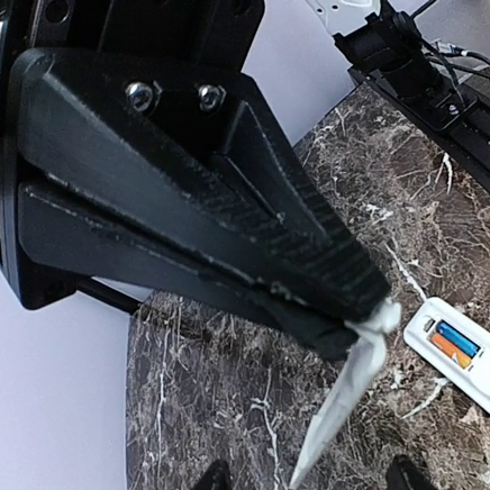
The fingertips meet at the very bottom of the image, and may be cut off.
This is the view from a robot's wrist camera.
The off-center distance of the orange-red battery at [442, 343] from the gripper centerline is 0.111m to the right.
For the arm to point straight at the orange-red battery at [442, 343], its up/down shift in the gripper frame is 0.088m down.
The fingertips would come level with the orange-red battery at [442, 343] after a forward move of 0.186m.
